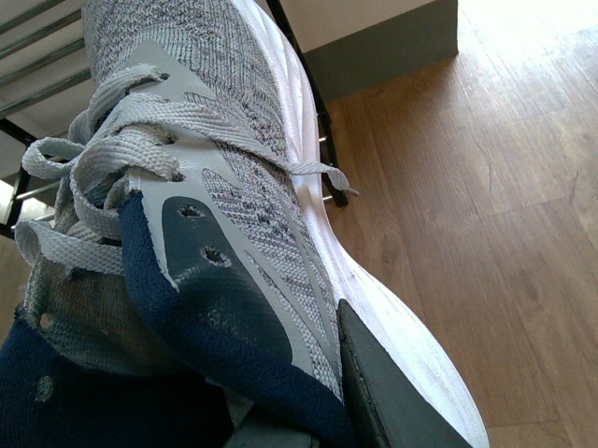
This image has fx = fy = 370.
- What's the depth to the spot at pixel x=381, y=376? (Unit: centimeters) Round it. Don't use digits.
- seven centimetres
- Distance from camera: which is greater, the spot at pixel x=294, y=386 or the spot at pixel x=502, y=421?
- the spot at pixel x=502, y=421
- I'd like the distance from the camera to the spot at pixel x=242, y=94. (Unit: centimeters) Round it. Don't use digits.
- twelve centimetres
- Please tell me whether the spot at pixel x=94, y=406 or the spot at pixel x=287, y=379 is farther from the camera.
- the spot at pixel x=94, y=406
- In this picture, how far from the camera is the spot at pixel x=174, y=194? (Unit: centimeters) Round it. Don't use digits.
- eight centimetres
